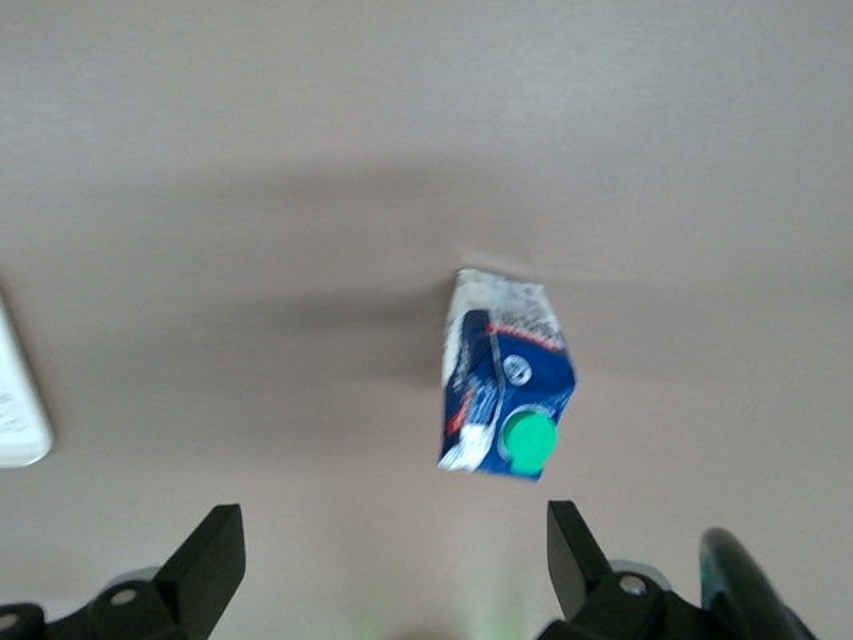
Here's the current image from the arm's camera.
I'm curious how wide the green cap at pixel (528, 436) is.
Maybe 3.0 cm.

